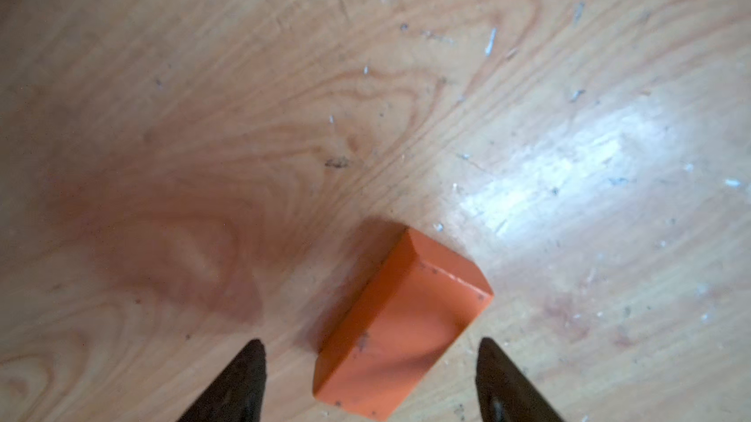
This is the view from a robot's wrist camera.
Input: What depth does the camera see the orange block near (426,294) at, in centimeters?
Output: approximately 8.6 centimeters
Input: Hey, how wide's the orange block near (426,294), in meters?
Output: approximately 0.031 meters
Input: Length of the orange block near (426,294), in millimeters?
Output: approximately 62 millimeters
